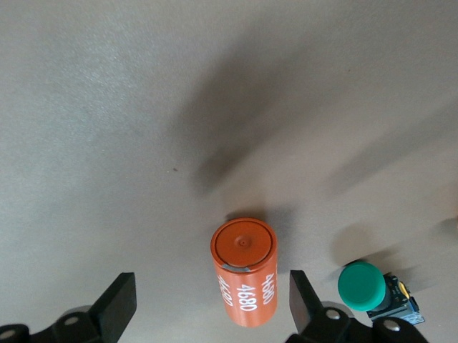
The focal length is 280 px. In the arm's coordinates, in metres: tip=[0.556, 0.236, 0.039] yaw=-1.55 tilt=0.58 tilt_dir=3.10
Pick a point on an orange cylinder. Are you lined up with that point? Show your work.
Orange cylinder: at (244, 243)
Going straight down, the gripper lands at: (217, 244)
Error right in the image ≈ 0.018 m
Error up in the image ≈ -0.001 m
Image right, in the arm's axes = (cos(yaw), sin(yaw)) = (cos(-1.55), sin(-1.55)) = (0.021, -1.000)
Image up, in the arm's axes = (-sin(yaw), cos(yaw)) = (1.000, 0.021)
Move = error right × image right + error up × image up = 0.018 × (0.021, -1.000) + (-0.001) × (1.000, 0.021) = (-0.001, -0.018) m
Target = tip + move = (0.556, 0.236) + (-0.001, -0.018) = (0.555, 0.218) m
Length of the move = √((-0.001)² + (-0.018)²) = 0.018 m
Lined up (within 0.02 m)? 0.018 < 0.02, so yes
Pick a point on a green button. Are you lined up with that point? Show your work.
Green button: at (361, 286)
Going straight down, the gripper lands at: (217, 244)
Error right in the image ≈ 0.112 m
Error up in the image ≈ -0.056 m
Image right, in the arm's axes = (cos(yaw), sin(yaw)) = (cos(-1.55), sin(-1.55)) = (0.021, -1.000)
Image up, in the arm's axes = (-sin(yaw), cos(yaw)) = (1.000, 0.021)
Move = error right × image right + error up × image up = 0.112 × (0.021, -1.000) + (-0.056) × (1.000, 0.021) = (-0.054, -0.113) m
Target = tip + move = (0.556, 0.236) + (-0.054, -0.113) = (0.502, 0.123) m
Length of the move = √((-0.054)² + (-0.113)²) = 0.125 m
Lined up (within 0.02 m)? 0.125 ≥ 0.02, so no
